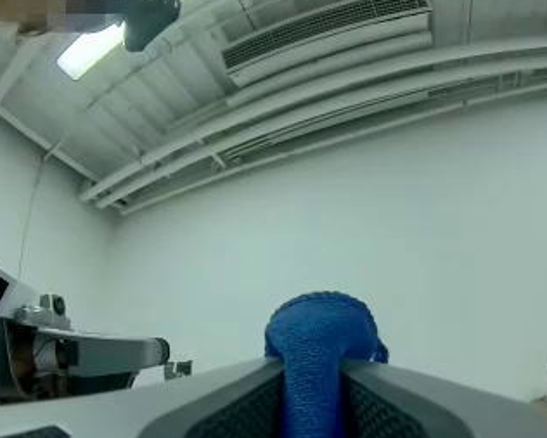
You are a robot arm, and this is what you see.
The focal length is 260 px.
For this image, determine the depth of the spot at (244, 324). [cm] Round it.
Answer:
160 centimeters, roughly.
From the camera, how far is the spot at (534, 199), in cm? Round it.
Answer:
Around 110 centimeters.
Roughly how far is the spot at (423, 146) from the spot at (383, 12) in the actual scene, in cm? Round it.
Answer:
I'd say 90 centimeters.
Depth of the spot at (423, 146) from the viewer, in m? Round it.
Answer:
Roughly 1.60 meters.
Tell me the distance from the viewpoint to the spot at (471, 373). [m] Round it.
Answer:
Its depth is about 0.92 meters.
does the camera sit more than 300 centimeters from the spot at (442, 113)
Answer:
no
